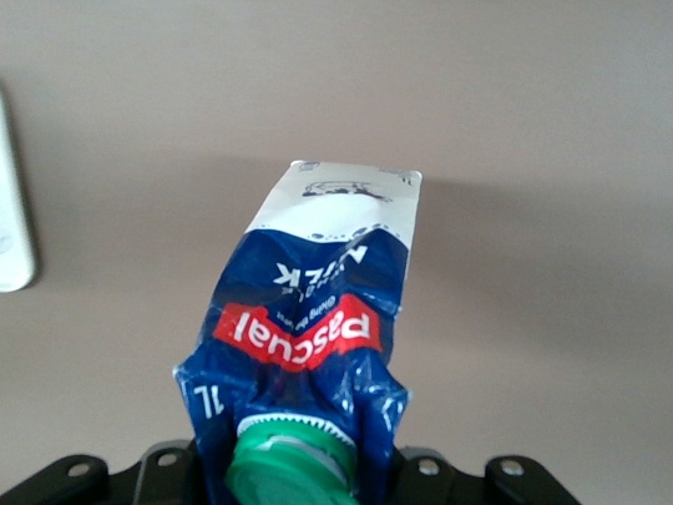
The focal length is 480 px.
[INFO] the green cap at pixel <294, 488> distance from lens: 0.107 m
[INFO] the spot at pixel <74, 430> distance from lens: 0.549 m
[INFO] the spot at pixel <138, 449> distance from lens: 0.546 m
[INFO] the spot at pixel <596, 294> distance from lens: 0.426 m
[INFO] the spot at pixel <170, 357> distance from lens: 0.500 m
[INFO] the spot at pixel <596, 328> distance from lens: 0.437 m
